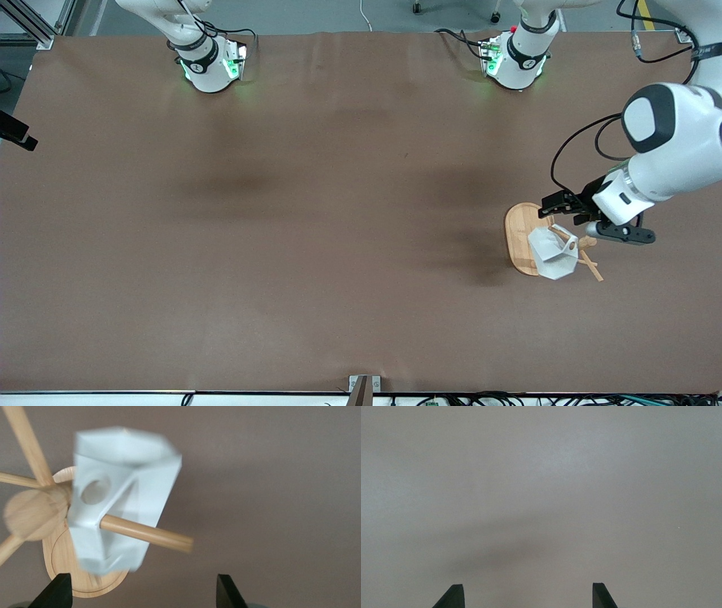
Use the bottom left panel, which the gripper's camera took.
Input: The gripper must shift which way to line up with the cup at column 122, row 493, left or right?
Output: Left
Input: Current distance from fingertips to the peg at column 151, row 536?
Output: 0.046 m
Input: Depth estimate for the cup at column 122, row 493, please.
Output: 0.151 m
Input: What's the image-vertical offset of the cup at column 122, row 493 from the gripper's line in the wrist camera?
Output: Up: 0.065 m
